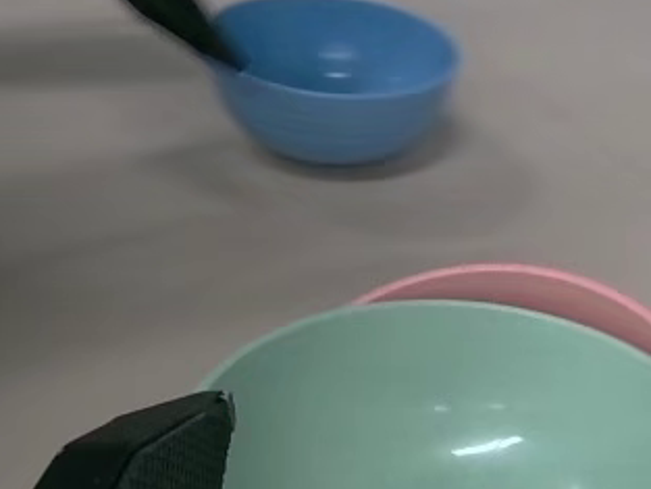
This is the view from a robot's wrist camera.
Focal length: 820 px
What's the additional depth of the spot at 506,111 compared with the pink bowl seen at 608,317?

about 0.234m

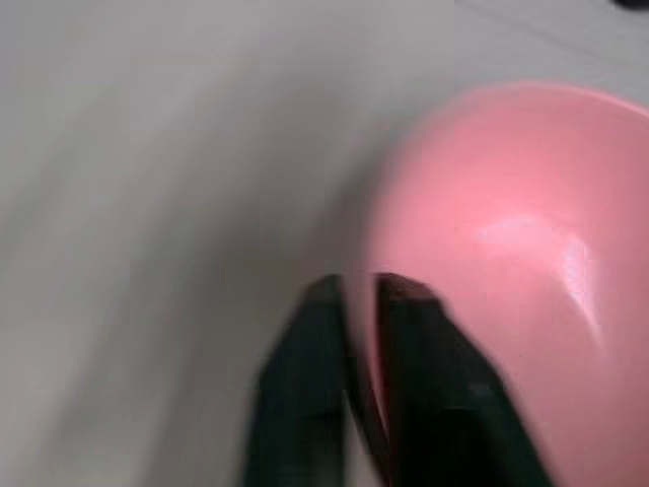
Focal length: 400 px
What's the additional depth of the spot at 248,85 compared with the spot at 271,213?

about 0.024m

